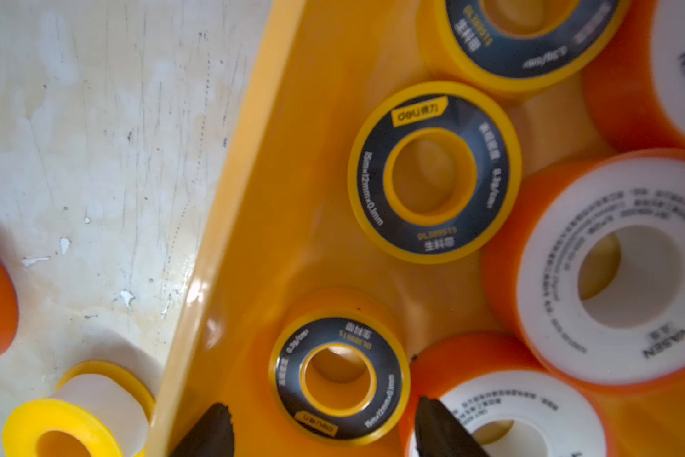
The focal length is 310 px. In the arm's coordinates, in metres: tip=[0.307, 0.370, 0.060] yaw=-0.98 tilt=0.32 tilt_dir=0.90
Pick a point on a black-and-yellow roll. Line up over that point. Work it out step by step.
Black-and-yellow roll: at (339, 364)
Going straight down, the gripper lands at: (336, 352)
Gap right in the image ≈ 0.002 m
Gap up in the image ≈ -0.005 m
Image right, in the arm's axes = (cos(yaw), sin(yaw)) = (cos(-0.98), sin(-0.98)) = (0.557, -0.830)
Image up, in the arm's axes = (-sin(yaw), cos(yaw)) = (0.830, 0.557)
Move = gap right × image right + gap up × image up = 0.002 × (0.557, -0.830) + (-0.005) × (0.830, 0.557) = (-0.003, -0.004) m
Target = tip + move = (0.307, 0.370) + (-0.003, -0.004) = (0.304, 0.366) m
Length of the move = √((-0.003)² + (-0.004)²) = 0.005 m
Lined up already (within 0.02 m)? 0.005 < 0.02, so yes
